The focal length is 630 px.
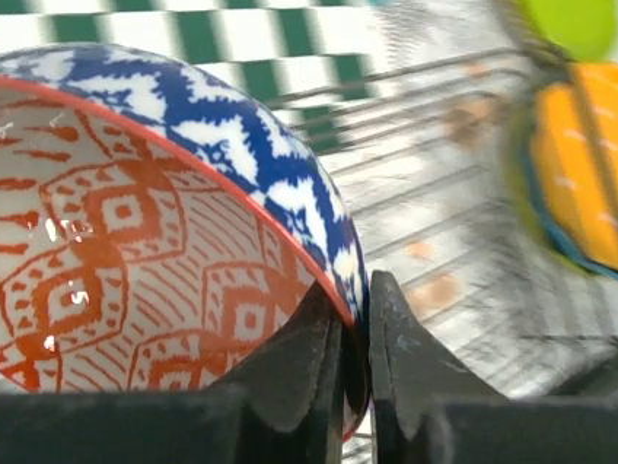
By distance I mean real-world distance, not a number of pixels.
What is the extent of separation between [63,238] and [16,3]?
26.1 cm

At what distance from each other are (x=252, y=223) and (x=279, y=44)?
0.313 metres

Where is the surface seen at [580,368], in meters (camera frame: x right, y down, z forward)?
(0.240, 0.120, 0.535)

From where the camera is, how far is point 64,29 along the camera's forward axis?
1.241 ft

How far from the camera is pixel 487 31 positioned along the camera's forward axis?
0.539 metres

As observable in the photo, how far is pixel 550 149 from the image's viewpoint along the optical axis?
0.497m

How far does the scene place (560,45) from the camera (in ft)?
1.800

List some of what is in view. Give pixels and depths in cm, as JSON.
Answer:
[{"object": "blue-and-white patterned bowl", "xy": [111, 212], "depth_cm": 16.7}, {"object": "teal plate", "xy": [521, 197], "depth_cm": 51.1}]

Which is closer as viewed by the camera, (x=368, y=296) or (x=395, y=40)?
(x=368, y=296)

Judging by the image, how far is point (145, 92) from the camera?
0.103 meters

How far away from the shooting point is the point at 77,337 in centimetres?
17.7

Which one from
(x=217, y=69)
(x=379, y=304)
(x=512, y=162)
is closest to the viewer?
(x=379, y=304)

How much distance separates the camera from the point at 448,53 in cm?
51.5

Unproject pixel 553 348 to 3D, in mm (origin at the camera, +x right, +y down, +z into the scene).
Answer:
(210, 99, 524)

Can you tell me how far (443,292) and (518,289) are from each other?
0.079m

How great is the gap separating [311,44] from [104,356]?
329mm

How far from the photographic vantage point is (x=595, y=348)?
54.5 cm
